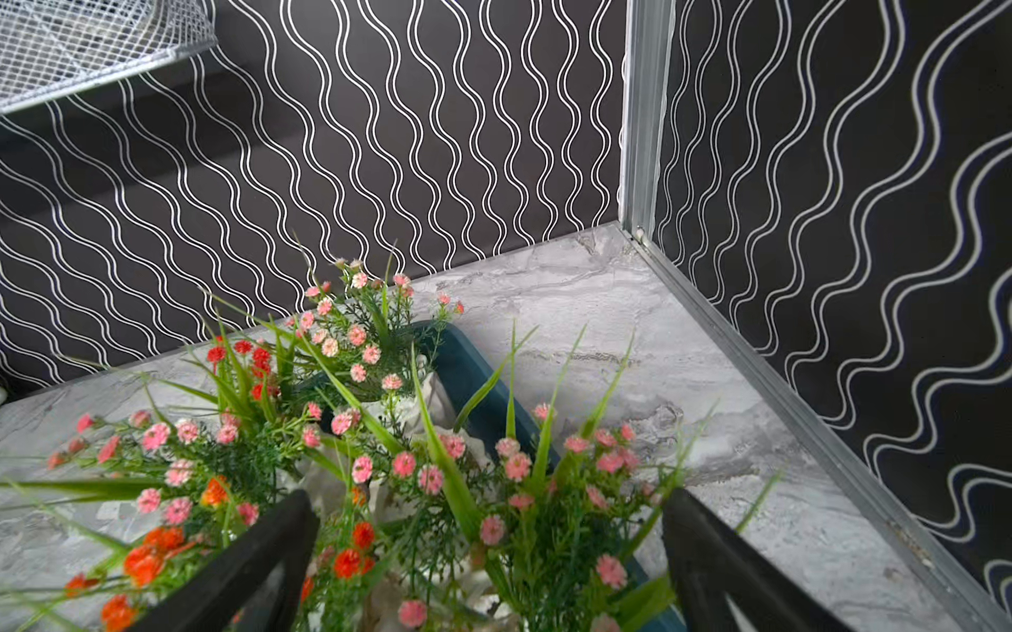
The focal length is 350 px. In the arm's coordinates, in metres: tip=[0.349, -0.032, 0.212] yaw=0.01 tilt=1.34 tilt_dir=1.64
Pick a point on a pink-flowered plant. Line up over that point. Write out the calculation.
Pink-flowered plant: pixel (548, 493)
Spot straight below the gripper: (529, 591)
Offset right in the picture ≈ 0.012 m
Offset up in the picture ≈ 0.027 m
Picture right, in the arm's axes = (cos(yaw), sin(yaw)) = (cos(0.01), sin(0.01)) = (1.000, 0.010)
Picture up, in the arm's axes = (-sin(yaw), cos(yaw)) = (-0.010, 1.000)
Move = offset right × picture right + offset up × picture up = 0.012 × (1.000, 0.010) + 0.027 × (-0.010, 1.000) = (0.012, 0.027) m
New position = tip + move = (0.349, -0.032) + (0.012, 0.027) = (0.361, -0.005) m
Distance to move = √(0.012² + 0.027²) = 0.030 m
Lined up before moving (within 0.02 m)? 0.030 ≥ 0.02, so no
